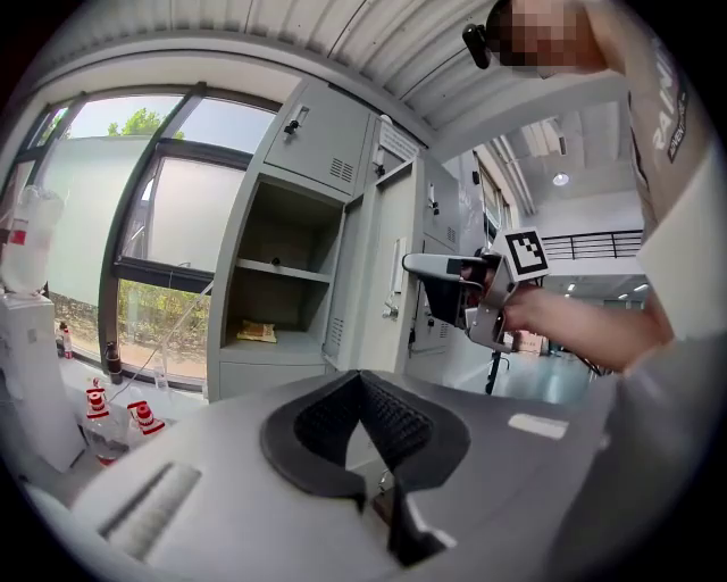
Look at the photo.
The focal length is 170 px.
Q1. How far away does the spot at 383,184 sit from the point where this was shot? No need to be exact. Tell me briefly.
A1. Approximately 0.37 metres.

Q2. How far away does the spot at 391,305 sit from the point where this was shot? No need to be exact. Tell me briefly.
A2. Approximately 0.30 metres.

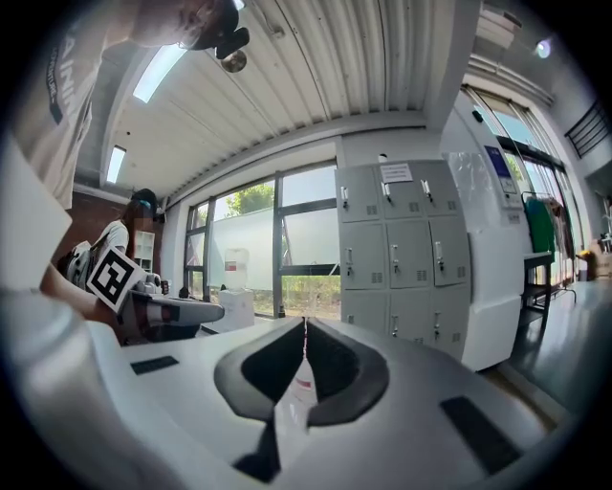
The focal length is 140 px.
Q3. How far away does the spot at 221,172 sit from the point where this was shot? No need to be exact. Tell me briefly.
A3. Approximately 2.14 metres.

Q4. How far away does the spot at 267,132 sit from the point where this was shot? No need to be exact. Tell me briefly.
A4. Approximately 1.68 metres.

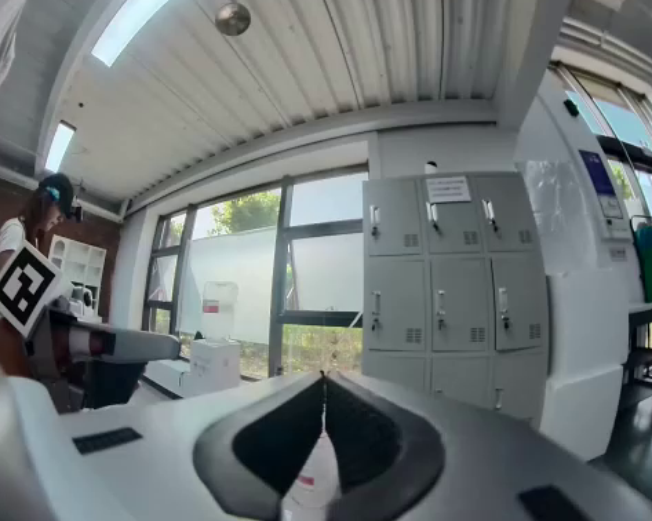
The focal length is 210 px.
Q5. How far away does the spot at 298,268 sit from the point where this was shot? No need to be exact. Tell me briefly.
A5. Approximately 2.01 metres.

Q6. How far away does the spot at 303,178 sit from the point where this was shot? No need to be exact. Tell me briefly.
A6. Approximately 2.24 metres.

